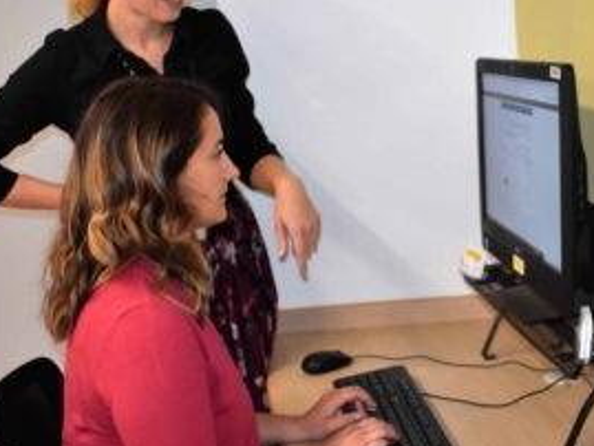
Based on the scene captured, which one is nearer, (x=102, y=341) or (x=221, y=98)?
(x=102, y=341)

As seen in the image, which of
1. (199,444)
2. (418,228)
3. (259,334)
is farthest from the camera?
(418,228)

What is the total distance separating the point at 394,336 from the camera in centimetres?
224

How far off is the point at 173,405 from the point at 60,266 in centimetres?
30

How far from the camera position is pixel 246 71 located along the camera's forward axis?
2139mm

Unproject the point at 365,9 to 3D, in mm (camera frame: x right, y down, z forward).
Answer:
(158, -493, 2342)

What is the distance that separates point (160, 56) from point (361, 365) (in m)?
0.72

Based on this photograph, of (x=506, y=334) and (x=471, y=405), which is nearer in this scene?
(x=471, y=405)

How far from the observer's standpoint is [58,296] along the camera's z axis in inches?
58.4

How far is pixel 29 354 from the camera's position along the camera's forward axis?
2.83 metres

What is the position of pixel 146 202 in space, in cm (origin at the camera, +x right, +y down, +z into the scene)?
(-20, -3, 144)

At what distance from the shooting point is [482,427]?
1.60 meters

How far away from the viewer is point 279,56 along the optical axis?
237 cm

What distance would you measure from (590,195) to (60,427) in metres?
1.08

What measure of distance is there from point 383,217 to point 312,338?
0.35 metres

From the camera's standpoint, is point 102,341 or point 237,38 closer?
point 102,341

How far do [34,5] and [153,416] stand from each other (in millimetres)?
1630

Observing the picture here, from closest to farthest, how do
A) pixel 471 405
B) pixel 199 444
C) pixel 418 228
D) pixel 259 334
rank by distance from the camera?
1. pixel 199 444
2. pixel 471 405
3. pixel 259 334
4. pixel 418 228

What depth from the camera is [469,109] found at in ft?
7.85

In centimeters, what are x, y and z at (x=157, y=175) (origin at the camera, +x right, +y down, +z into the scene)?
(-19, -7, 144)

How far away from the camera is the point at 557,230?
156 centimetres

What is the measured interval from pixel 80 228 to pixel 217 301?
19.8 inches

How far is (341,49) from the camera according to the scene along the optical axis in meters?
2.36
